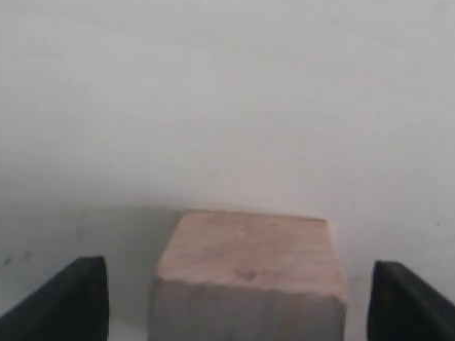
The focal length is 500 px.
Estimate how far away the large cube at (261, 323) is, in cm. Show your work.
Real size ≈ 3.8 cm
Opposite edges: (150, 320), (343, 326)
Apparent size = √((343 − 150)² + (326 − 320)²) = 193 px
Depth = focal length × real size / apparent size = 500 × 3.8 / 193 = 9.8 cm
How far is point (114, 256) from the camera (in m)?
0.143
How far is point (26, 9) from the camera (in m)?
0.127
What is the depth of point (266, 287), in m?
0.098
